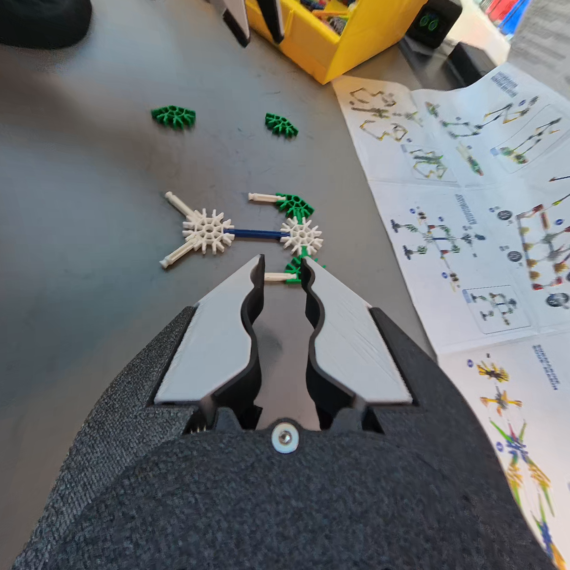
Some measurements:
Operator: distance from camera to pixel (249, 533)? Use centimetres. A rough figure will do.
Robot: 4 centimetres
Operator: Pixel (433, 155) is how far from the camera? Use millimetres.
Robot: 313 millimetres
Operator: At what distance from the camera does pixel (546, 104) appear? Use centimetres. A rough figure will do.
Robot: 29 centimetres
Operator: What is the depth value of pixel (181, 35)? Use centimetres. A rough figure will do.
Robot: 27 centimetres
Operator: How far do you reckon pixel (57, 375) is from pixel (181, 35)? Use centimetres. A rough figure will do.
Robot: 35 centimetres
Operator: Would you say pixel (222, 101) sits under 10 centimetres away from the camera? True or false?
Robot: false
